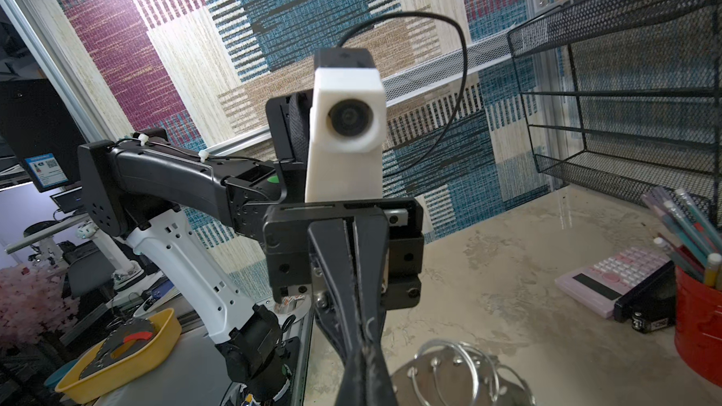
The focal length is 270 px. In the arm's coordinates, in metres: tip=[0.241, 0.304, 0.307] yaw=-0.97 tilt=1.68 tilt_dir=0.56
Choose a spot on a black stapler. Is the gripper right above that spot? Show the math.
Black stapler: at (646, 301)
Where the gripper would land: below the picture
Error right in the picture ~ 0.289 m
Error up in the picture ~ 0.210 m
Picture right, in the arm's axes = (cos(yaw), sin(yaw)) = (cos(-0.97), sin(-0.97)) = (0.565, -0.825)
Picture up, in the arm's axes = (-sin(yaw), cos(yaw)) = (0.825, 0.565)
Move = error right * picture right + error up * picture up = 0.289 * (0.565, -0.825) + 0.210 * (0.825, 0.565) = (0.337, -0.120) m
New position = tip + move = (0.241, 0.304) + (0.337, -0.120) = (0.578, 0.184) m
Length of the move = sqrt(0.337**2 + (-0.120)**2) = 0.358 m
Lined up (within 0.02 m)? 0.358 >= 0.02, so no
